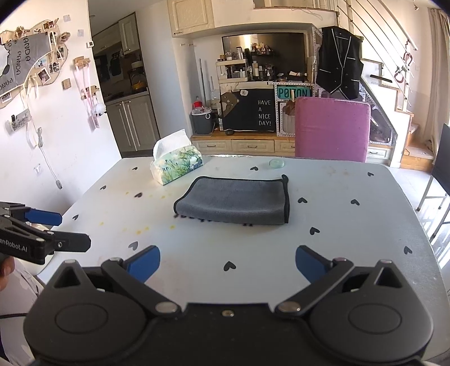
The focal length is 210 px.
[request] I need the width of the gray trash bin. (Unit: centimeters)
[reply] 24.3 cm
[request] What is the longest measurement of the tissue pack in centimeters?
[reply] 18.3 cm
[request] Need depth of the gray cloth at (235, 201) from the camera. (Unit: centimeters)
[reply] 55.9 cm
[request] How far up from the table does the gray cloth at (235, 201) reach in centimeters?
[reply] 3.3 cm
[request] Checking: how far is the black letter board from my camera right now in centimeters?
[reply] 209.0 cm
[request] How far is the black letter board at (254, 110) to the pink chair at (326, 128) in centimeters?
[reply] 78.3 cm
